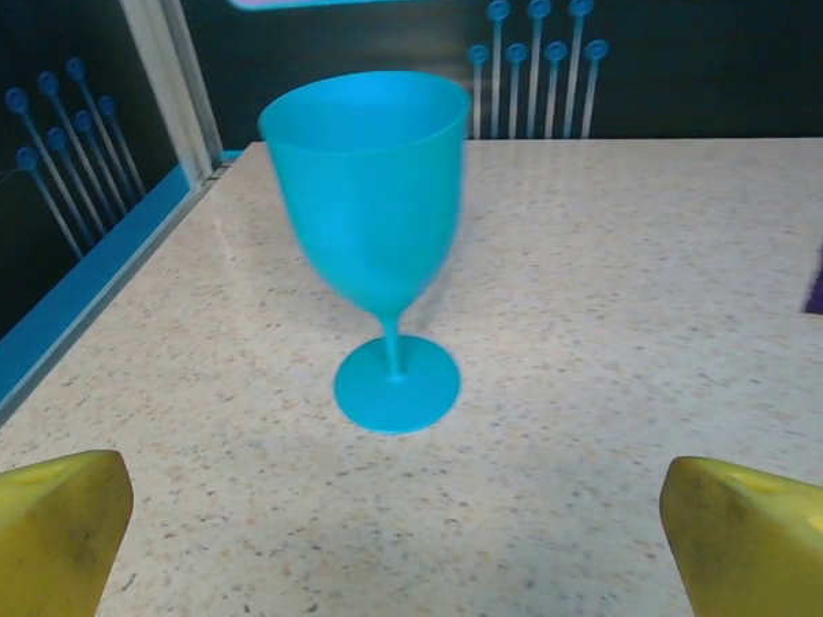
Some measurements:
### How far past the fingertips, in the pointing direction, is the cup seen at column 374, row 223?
12.0 cm.

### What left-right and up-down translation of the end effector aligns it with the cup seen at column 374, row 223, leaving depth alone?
0.8 cm to the left; 0.4 cm up.

